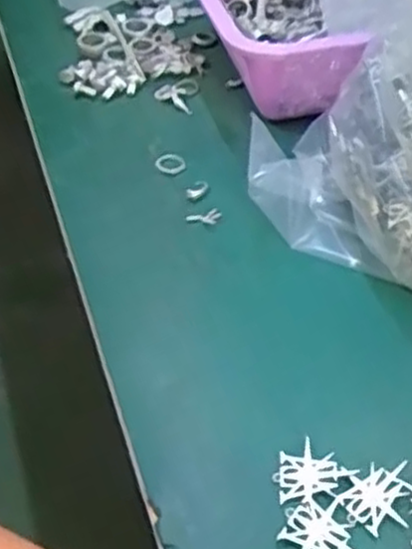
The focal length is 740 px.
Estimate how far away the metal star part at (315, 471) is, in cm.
36.8
